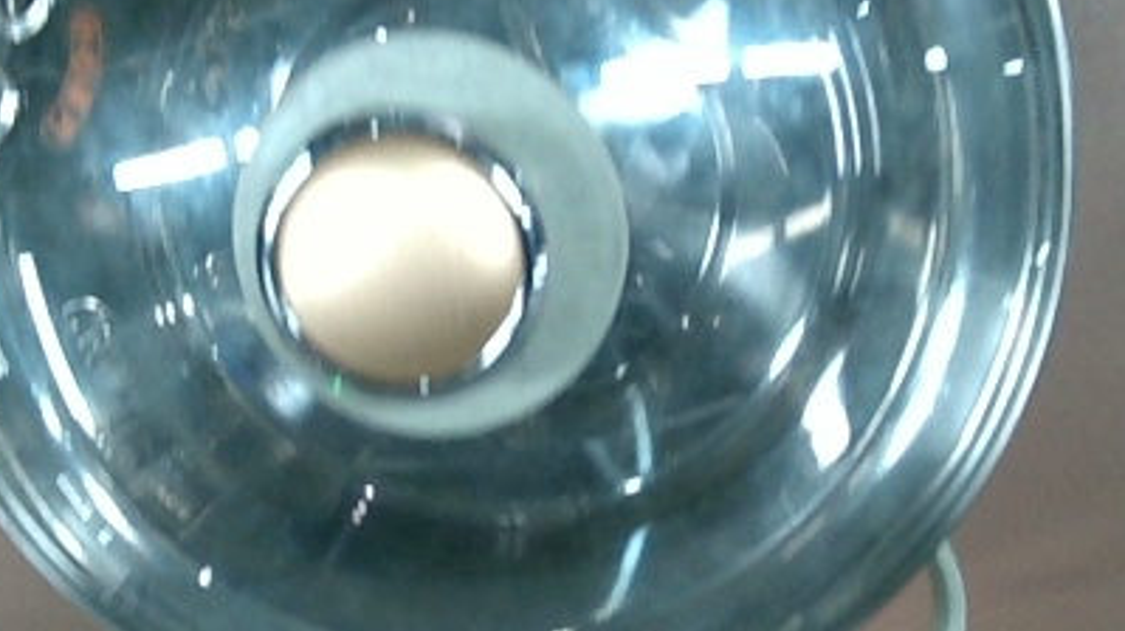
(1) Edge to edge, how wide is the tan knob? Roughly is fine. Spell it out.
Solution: four centimetres
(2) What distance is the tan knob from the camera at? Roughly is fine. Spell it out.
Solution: sixteen centimetres
